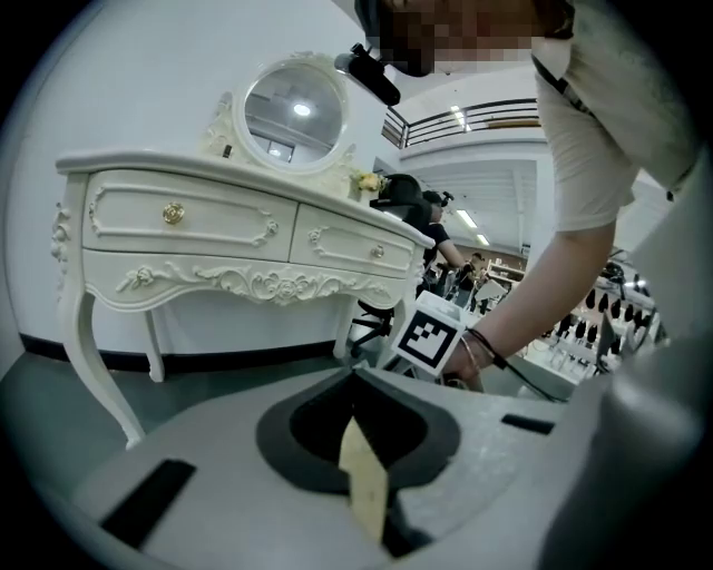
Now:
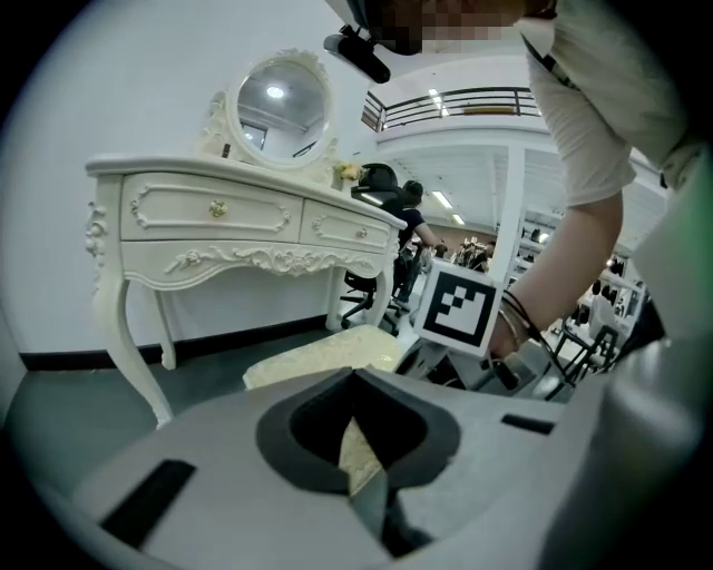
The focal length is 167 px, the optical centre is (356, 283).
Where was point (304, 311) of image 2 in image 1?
[310, 334]
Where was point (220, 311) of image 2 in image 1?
[214, 328]
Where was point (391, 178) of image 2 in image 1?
[415, 190]
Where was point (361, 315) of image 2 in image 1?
[376, 342]
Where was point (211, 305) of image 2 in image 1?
[205, 321]
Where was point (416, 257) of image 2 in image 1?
[441, 280]
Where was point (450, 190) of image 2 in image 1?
[475, 209]
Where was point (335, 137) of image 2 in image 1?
[353, 143]
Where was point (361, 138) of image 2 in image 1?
[384, 156]
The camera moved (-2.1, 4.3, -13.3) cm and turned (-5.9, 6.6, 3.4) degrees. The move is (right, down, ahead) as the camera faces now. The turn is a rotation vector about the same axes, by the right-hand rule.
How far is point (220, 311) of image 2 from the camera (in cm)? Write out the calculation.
In image 1: (214, 328)
Lens distortion: too large to triangulate
Depth ≈ 67.3 cm
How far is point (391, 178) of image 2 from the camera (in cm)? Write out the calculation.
In image 1: (415, 190)
Lens distortion: too large to triangulate
Depth ≈ 91.6 cm
